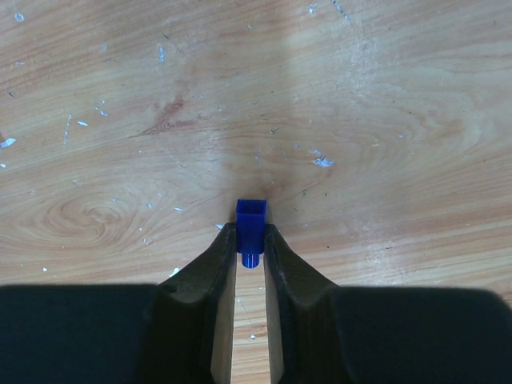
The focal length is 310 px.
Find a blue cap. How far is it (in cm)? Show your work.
Position in the image: (251, 211)
Edges: (251, 200), (251, 267)
Apparent span = 267 - 200 = 67 px
Physical span ≈ 3.2 cm
Distance = focal length · physical span / apparent span = 310 · 3.2 / 67 = 14.8 cm
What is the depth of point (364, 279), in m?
0.164
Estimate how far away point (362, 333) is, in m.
0.031
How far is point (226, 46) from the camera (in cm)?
11.0
